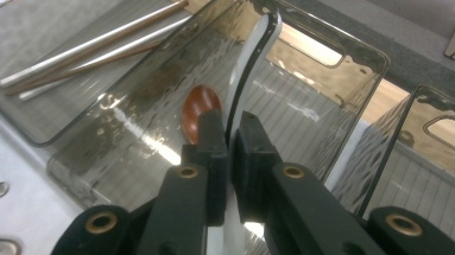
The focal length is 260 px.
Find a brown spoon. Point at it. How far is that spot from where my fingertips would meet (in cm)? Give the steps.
Where the fingertips would meet: pixel (223, 128), depth ≈ 11.2 cm
Brown spoon: pixel (202, 102), depth ≈ 26.5 cm
Forward = object depth - fingertip depth = 26.5 - 11.2 = 15.3 cm
Right of the fingertips ≈ -0.9 cm
Down from the fingertips ≈ -1.7 cm
Total distance = √(forward² + right² + down²) = √(15.3² + (-0.9)² + (-1.7)²) = 15.4 cm
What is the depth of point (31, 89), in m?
0.279
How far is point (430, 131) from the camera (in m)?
0.243
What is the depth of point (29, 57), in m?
0.298
